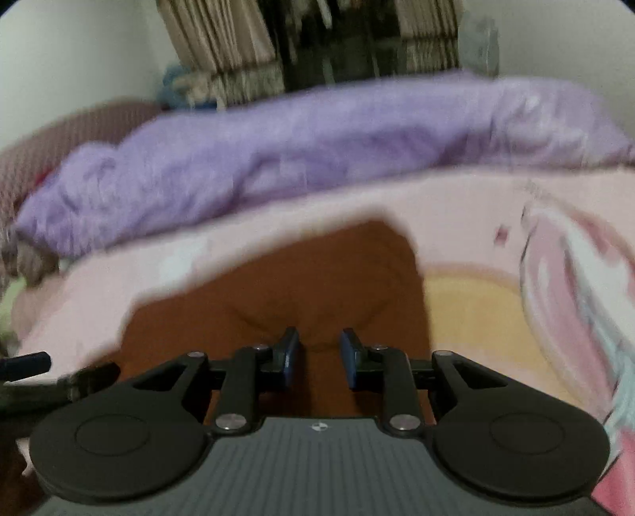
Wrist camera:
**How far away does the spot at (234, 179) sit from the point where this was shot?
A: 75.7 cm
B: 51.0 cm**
B

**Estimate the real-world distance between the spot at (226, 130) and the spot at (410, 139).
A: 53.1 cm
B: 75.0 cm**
A

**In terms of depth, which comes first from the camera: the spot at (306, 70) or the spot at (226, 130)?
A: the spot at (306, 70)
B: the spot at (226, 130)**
B

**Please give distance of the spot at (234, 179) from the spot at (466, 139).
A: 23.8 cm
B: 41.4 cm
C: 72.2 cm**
B

